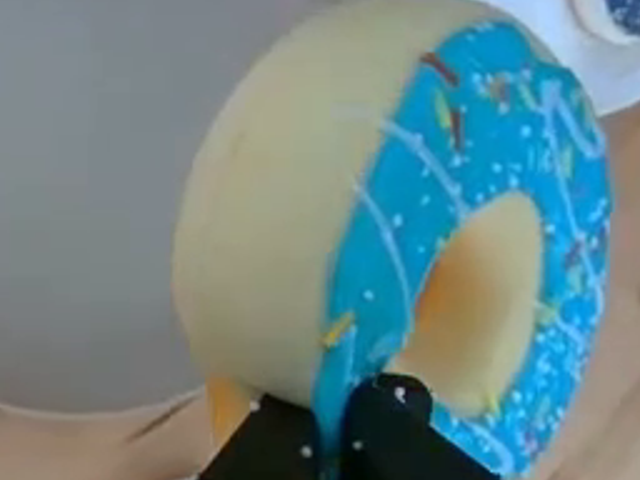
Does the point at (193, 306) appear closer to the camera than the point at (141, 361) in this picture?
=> yes
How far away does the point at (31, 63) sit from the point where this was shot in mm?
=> 241 millimeters
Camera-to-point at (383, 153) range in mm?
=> 95 millimeters
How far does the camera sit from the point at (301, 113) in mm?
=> 98 millimeters
